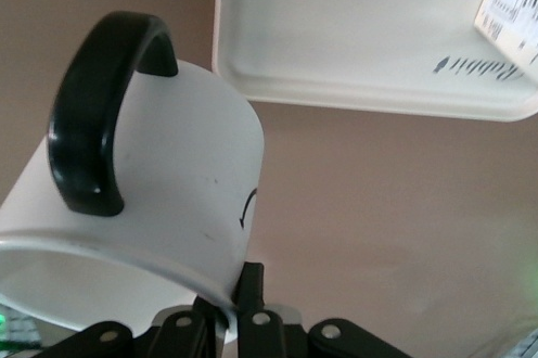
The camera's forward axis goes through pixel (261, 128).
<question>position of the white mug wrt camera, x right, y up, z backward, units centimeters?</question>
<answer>(-4.0, -2.8, -11.8)</answer>
